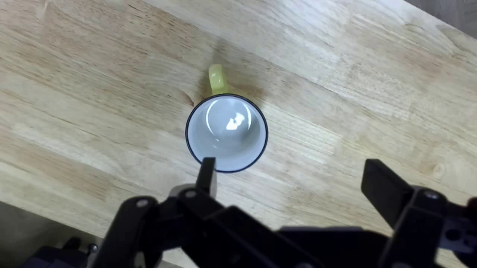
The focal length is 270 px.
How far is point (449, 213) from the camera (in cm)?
11.2
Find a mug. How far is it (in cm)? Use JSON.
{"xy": [227, 130], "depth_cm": 39.2}
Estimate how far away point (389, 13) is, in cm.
35.6
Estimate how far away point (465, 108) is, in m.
0.392
